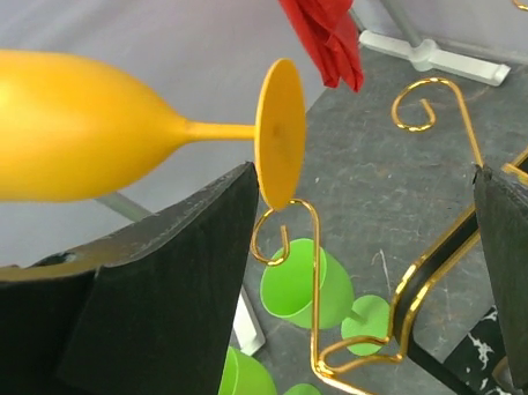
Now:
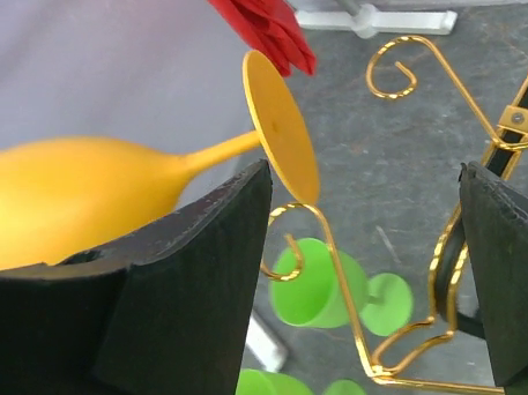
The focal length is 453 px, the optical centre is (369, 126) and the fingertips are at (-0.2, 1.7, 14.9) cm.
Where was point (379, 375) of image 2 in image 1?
[321, 371]
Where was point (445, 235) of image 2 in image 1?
[418, 263]
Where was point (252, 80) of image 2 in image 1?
[271, 82]
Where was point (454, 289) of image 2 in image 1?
[412, 316]
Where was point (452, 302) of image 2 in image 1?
[407, 328]
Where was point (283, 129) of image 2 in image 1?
[282, 134]
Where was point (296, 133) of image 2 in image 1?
[293, 140]
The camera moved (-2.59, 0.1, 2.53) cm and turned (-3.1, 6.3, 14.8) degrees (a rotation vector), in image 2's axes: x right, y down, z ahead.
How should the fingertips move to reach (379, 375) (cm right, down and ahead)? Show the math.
Match in image 1: (321, 371)
Lens distortion: small
Without the rotation = (321, 371) rotated by (3.1, -6.3, -14.8) degrees = (333, 353)
Parallax in x = 333 − 379 = -46 px
Pixels from centre = 333 − 369 = -36 px
Depth = (focal length × move right − pixels from centre × move ahead) ÷ parallax = (453 × (-2.59) − (-36) × 2.53) ÷ (-46) = (-1173.27 − (-91.08)) ÷ (-46) = -1082.19 ÷ (-46) = 23.5 cm
Right of the camera ≈ 0.5 cm
Down from the camera ≈ 13.1 cm
Offset = (right, down, depth) − fingertips = (0.5, 13.1, 23.5) − (-0.2, 1.7, 14.9) = (0.7, 11.4, 8.6) cm
Between the fingers? no
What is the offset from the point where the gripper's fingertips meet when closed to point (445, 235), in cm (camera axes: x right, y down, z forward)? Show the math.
Match in image 1: (418, 263)
Lens distortion: small
Without the rotation = (418, 263) rotated by (3.1, -6.3, -14.8) degrees = (398, 225)
Parallax in x = 398 − 445 = -47 px
Pixels from centre = 398 − 369 = 29 px
Depth = (focal length × move right − pixels from centre × move ahead) ÷ parallax = (453 × (-2.59) − 29 × 2.53) ÷ (-47) = (-1173.27 − 73.37) ÷ (-47) = -1246.64 ÷ (-47) = 26.5 cm
Right of the camera = (x − centre x) × depth ÷ focal length = (445 − 369) × 26.5 ÷ 453 = 4.4 cm
Down from the camera = (y − centre y) × depth ÷ focal length = (235 − 126) × 26.5 ÷ 453 = 6.4 cm
Offset = (right, down, depth) − fingertips = (4.4, 6.4, 26.5) − (-0.2, 1.7, 14.9) = (4.6, 4.7, 11.6) cm
Between the fingers? no
